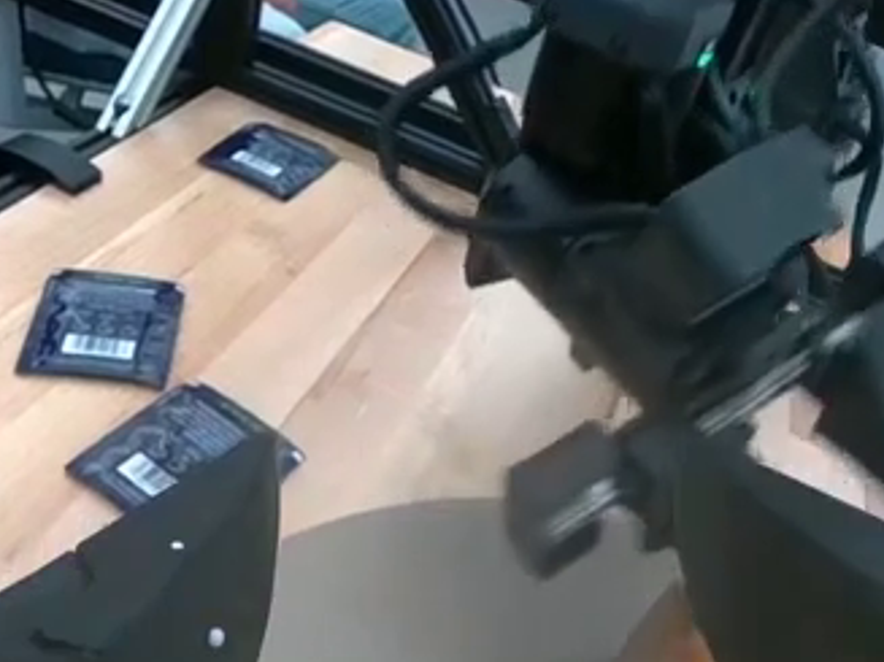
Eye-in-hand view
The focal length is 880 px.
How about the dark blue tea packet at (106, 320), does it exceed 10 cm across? no
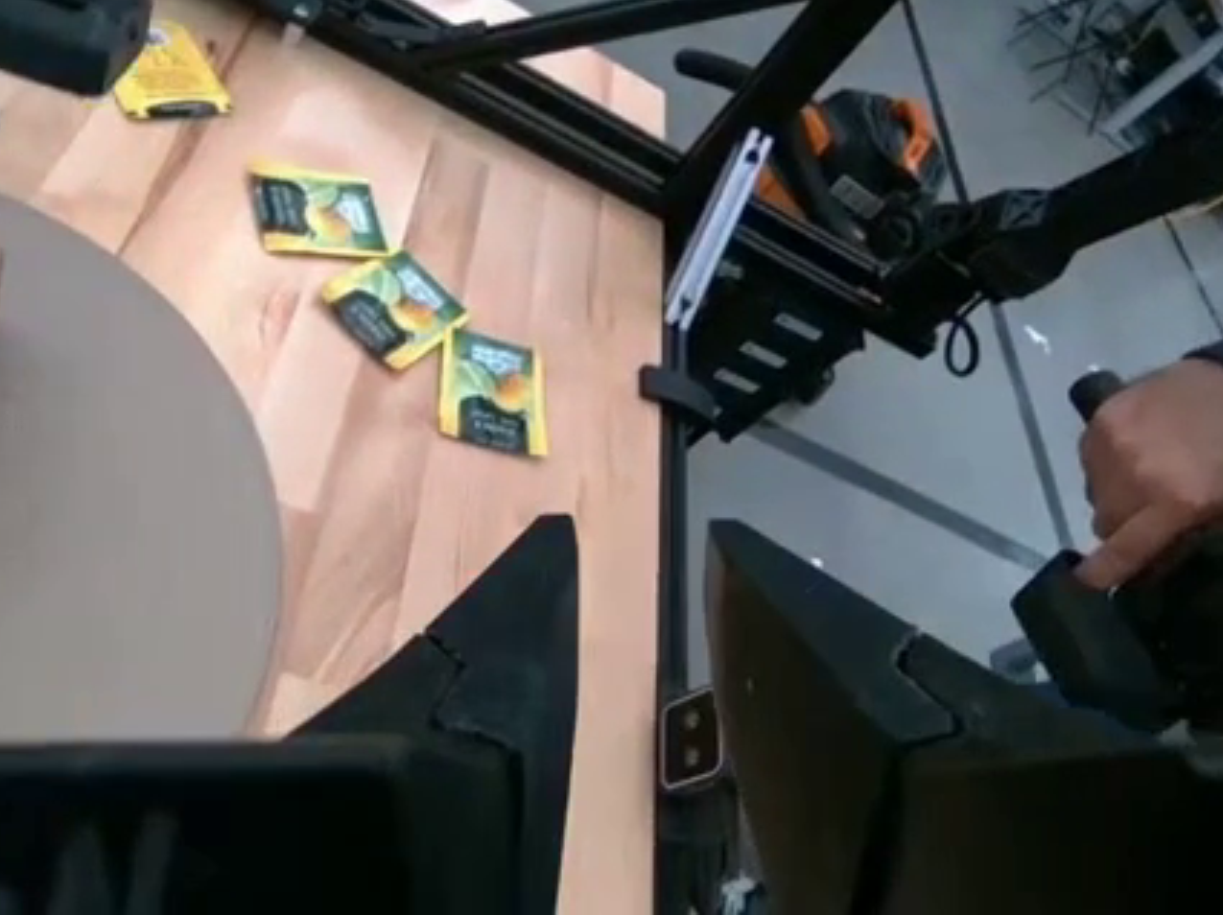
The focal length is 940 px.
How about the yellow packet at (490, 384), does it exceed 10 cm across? no
